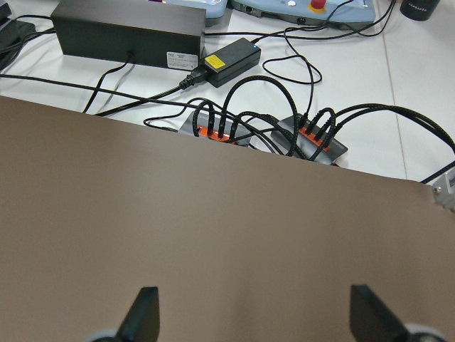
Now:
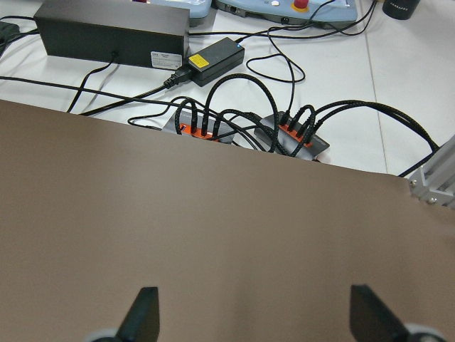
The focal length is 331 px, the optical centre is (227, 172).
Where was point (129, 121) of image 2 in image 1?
[145, 122]
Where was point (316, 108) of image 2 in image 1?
[335, 111]
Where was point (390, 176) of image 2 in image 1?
[413, 182]
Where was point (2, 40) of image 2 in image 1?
[19, 39]
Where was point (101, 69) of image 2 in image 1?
[117, 69]
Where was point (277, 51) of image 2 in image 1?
[294, 52]
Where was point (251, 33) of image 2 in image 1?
[267, 34]
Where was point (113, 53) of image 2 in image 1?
[129, 53]
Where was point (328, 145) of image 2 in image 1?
[346, 149]
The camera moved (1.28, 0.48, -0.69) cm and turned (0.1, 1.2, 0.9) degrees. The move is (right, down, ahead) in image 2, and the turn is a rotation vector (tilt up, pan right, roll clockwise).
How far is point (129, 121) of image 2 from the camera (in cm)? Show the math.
In image 1: (145, 122)
Lens distortion: small
With the camera's turn undone = (145, 122) rotated by (-0.1, -1.2, -0.9) degrees = (137, 124)
Parallax in x = 137 - 129 = 8 px, too small to triangulate
Estimated depth ≈ 45.9 cm
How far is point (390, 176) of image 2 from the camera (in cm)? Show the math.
In image 1: (413, 182)
Lens distortion: small
With the camera's turn undone = (413, 182) rotated by (-0.1, -1.2, -0.9) degrees = (404, 180)
Parallax in x = 404 - 390 = 14 px
Pixels from centre = 404 - 227 = 177 px
Depth = (focal length × move right - pixels from centre × move ahead) / parallax = (331 × 1.28 - 177 × (-0.69)) / 14 = (423.68 - (-122.13)) / 14 = 545.81 / 14 = 39.0 cm
